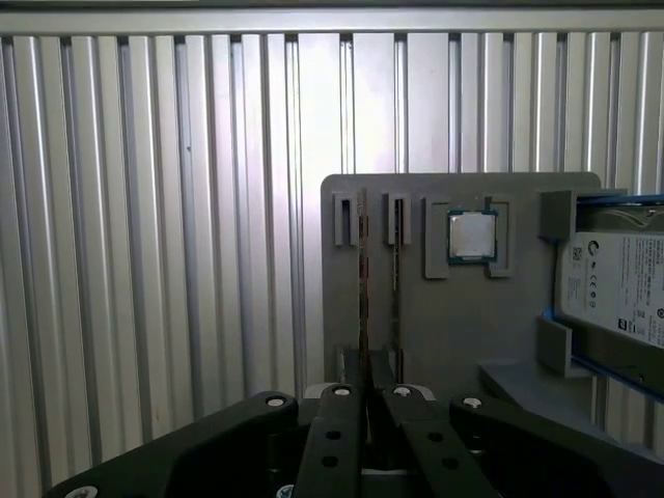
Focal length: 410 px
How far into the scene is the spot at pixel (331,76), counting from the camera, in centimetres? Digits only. 29.2
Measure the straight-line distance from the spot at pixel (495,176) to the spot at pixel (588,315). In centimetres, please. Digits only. 11.2
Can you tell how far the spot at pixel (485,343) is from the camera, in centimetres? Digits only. 30.5
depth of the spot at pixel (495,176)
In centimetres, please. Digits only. 29.5
